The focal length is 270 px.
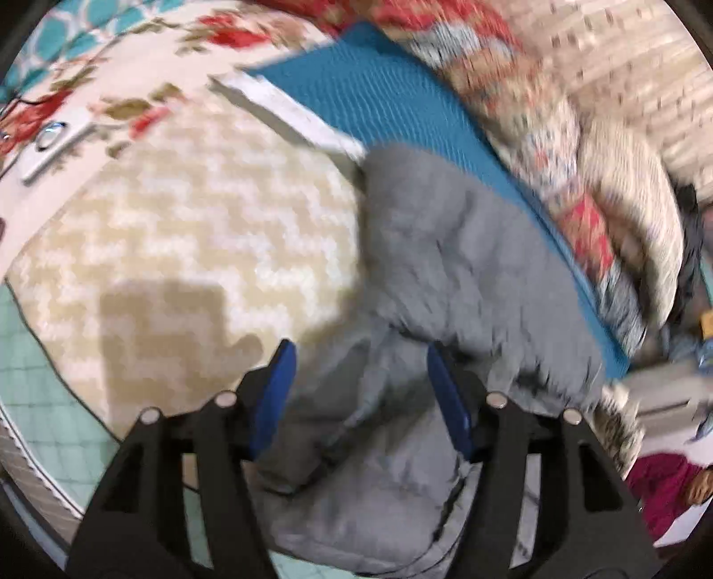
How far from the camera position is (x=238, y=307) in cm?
16.5

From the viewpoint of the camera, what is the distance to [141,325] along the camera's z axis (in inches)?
5.09

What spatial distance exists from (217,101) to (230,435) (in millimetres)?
287

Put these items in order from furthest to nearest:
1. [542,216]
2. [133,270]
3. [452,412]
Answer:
[542,216] → [133,270] → [452,412]

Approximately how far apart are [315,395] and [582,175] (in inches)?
29.78

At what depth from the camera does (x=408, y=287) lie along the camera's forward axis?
0.184 meters

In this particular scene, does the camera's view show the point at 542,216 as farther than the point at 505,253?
Yes

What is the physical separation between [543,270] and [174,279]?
367 millimetres

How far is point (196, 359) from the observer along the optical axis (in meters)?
0.142

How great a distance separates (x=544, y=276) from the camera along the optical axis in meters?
0.277

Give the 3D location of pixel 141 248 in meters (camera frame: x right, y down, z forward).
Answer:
(-0.149, -0.024, 0.142)

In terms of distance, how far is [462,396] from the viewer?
3.09 inches

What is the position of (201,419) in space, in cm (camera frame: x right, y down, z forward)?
(-4.6, 3.9, 6.2)

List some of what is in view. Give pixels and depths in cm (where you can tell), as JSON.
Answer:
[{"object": "grey jacket", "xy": [469, 266], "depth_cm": 22.6}, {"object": "maroon sleeve", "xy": [663, 489]}, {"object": "floral sheet", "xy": [133, 79]}]

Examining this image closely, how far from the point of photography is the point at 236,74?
0.746ft

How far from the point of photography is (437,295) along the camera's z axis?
190 millimetres

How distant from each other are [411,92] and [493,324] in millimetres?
377

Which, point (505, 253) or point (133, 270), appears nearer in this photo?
point (133, 270)
